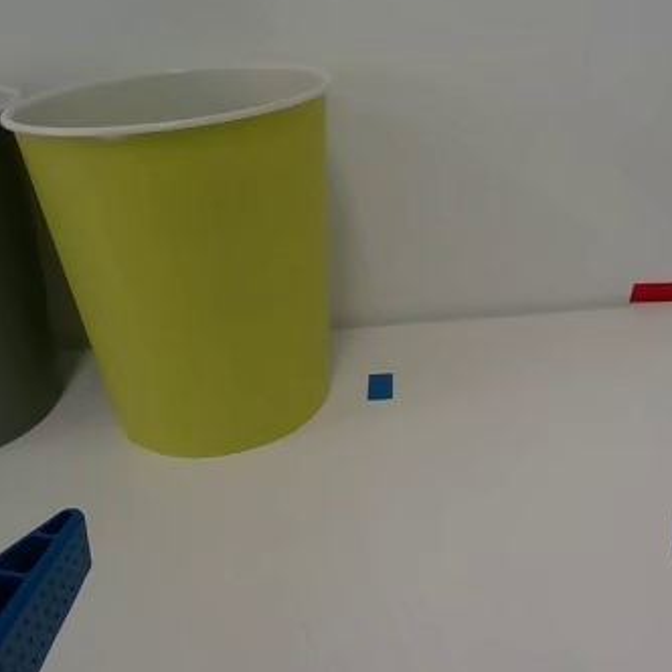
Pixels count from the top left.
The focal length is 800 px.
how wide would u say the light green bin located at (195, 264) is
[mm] 167 millimeters.
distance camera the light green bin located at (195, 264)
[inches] 18.3 inches.
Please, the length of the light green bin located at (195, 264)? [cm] 27.9 centimeters.
